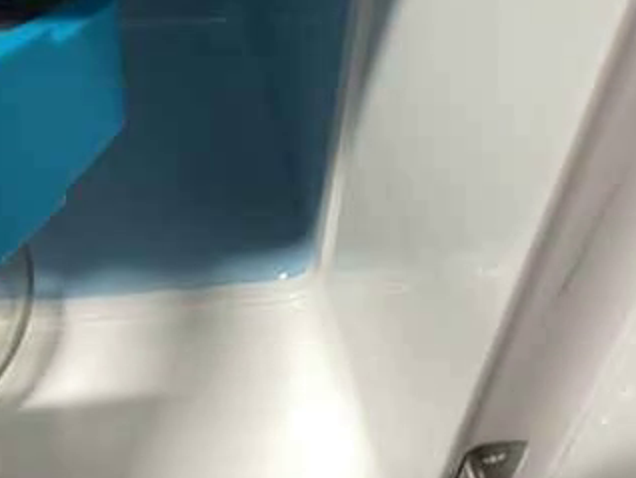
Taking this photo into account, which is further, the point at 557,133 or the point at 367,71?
the point at 367,71

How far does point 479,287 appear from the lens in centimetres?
13.9

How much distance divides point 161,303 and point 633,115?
0.158 meters

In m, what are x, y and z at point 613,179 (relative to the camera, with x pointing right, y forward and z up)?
(0.038, 0.114, 0.008)

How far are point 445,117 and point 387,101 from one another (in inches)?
1.14

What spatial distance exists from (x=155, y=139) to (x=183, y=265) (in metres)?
0.053

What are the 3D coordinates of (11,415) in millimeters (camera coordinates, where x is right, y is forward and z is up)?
(-73, 213, -42)

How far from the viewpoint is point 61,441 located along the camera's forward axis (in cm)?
21.0

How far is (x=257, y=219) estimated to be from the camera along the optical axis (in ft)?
0.857

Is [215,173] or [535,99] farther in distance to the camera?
[215,173]

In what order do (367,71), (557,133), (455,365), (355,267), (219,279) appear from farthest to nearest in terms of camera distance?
1. (219,279)
2. (355,267)
3. (367,71)
4. (455,365)
5. (557,133)

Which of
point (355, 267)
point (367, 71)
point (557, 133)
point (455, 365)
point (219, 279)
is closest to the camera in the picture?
point (557, 133)

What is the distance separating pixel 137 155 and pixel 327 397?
0.103 meters

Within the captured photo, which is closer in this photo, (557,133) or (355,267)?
(557,133)

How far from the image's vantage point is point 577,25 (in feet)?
0.337

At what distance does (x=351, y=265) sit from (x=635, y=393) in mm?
92

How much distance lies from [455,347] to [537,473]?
0.027 meters

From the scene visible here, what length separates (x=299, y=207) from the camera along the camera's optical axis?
0.839ft

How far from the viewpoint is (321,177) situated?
226 mm

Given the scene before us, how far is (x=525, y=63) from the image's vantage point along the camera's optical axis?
0.116 m

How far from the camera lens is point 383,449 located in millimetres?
197

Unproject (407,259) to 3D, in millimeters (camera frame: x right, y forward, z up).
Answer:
(17, 173, -4)

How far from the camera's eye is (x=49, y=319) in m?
0.231
